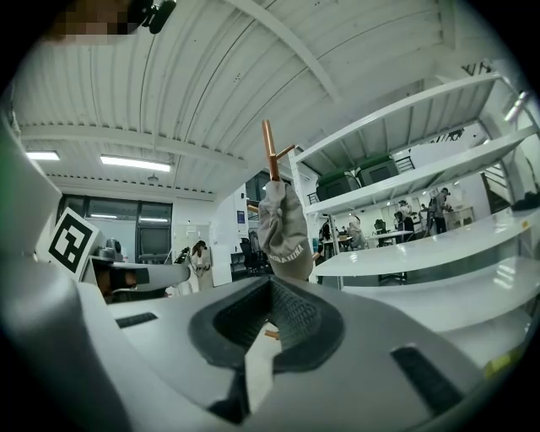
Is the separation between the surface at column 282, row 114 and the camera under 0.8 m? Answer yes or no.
no

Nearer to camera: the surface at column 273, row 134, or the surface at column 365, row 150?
the surface at column 365, row 150

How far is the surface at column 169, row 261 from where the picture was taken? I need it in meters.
2.61 m

